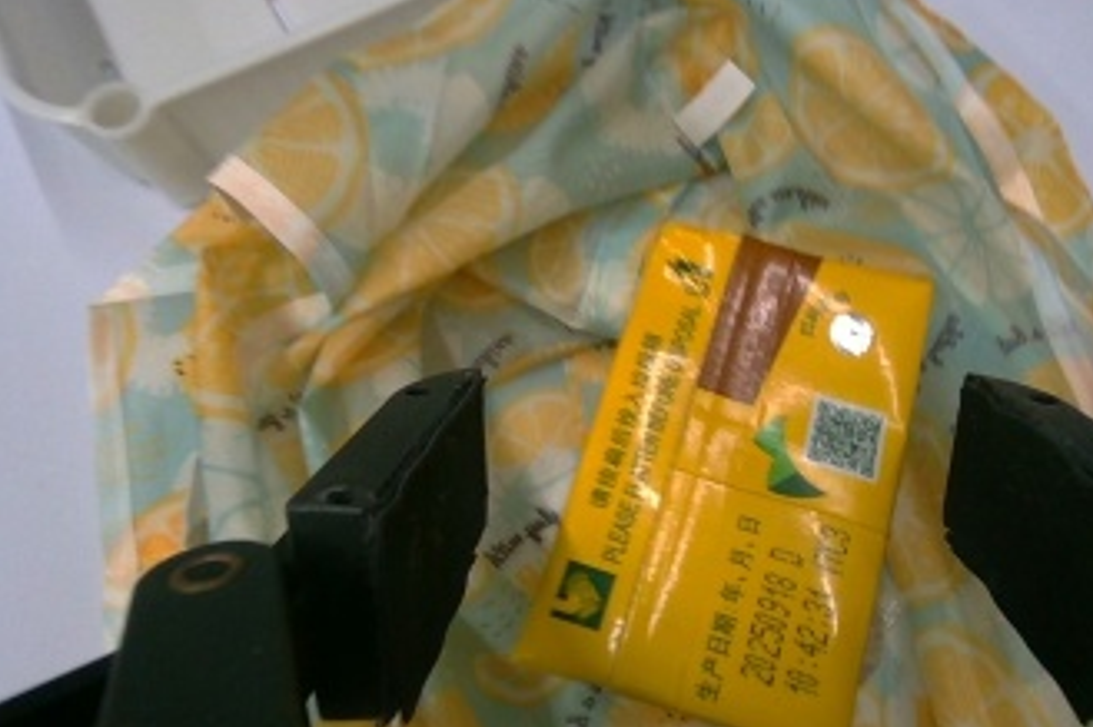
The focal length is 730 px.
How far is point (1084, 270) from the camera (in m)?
0.193
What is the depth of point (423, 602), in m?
0.076
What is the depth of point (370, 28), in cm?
20.4
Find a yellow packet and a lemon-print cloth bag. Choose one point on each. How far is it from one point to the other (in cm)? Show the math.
Yellow packet: pixel (725, 512), depth ~ 9.0 cm
Lemon-print cloth bag: pixel (493, 214), depth ~ 16.9 cm
Offset in the image plane ~ 7.0 cm
Depth offset = 16.9 - 9.0 = 7.9 cm
Straight-line distance = sqrt(offset in the image plane**2 + depth offset**2) = sqrt(7.0**2 + 7.9**2) = 10.6 cm
